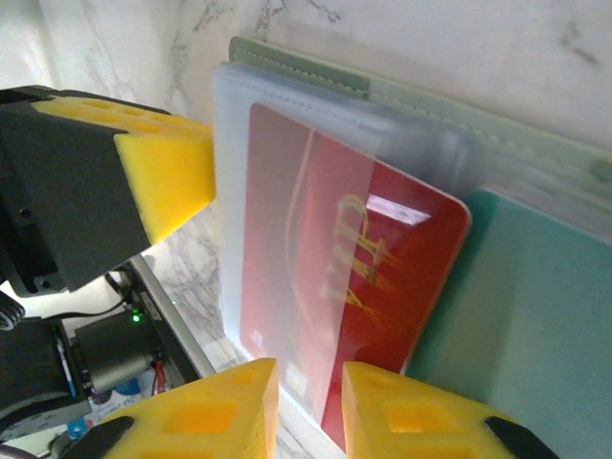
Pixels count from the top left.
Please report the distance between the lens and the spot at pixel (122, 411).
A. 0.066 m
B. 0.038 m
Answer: A
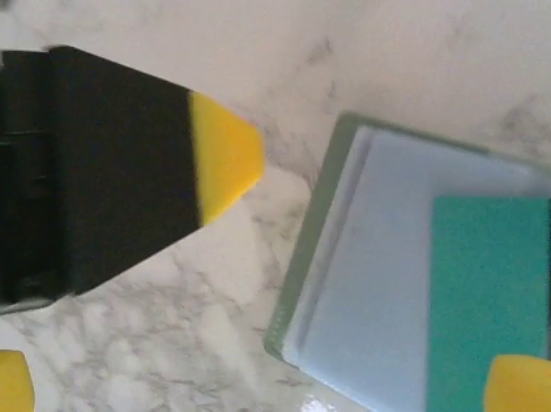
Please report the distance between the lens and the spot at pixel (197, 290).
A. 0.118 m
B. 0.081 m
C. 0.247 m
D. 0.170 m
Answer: C
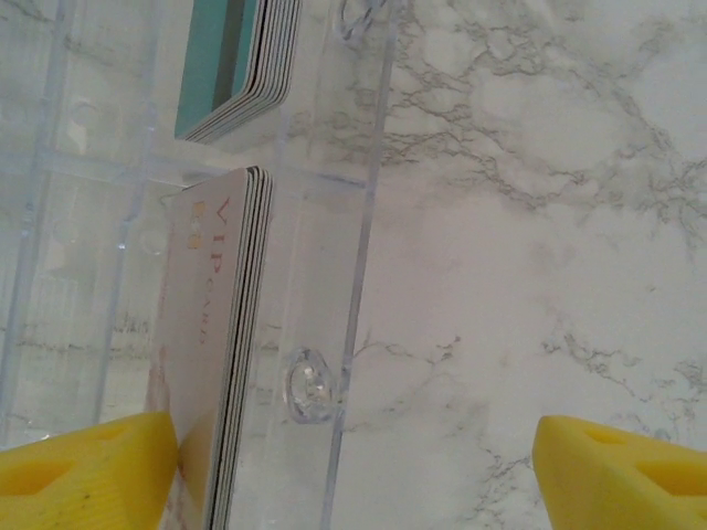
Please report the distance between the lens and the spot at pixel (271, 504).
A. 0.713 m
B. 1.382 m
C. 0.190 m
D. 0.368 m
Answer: C
